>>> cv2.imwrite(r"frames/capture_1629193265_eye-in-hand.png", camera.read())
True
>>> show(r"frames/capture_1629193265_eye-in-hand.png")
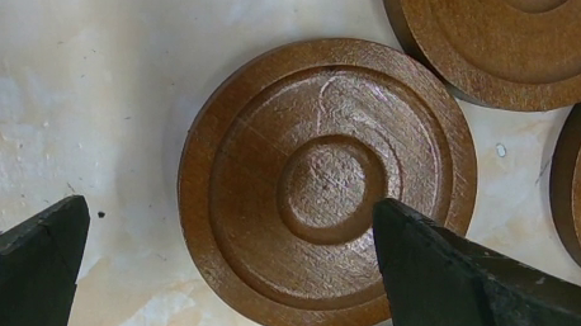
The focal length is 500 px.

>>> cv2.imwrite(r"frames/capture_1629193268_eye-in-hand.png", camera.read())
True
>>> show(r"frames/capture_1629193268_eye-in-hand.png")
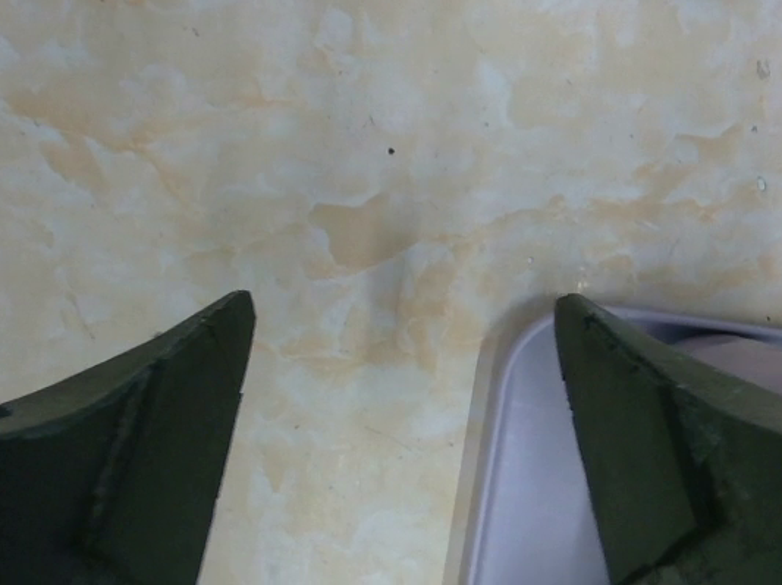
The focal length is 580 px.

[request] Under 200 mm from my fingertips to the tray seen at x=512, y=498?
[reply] Yes.
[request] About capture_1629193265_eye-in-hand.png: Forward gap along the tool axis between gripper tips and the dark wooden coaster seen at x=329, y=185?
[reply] 24 mm.
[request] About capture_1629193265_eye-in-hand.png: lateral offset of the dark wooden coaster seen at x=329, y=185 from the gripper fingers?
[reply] Right 36 mm.
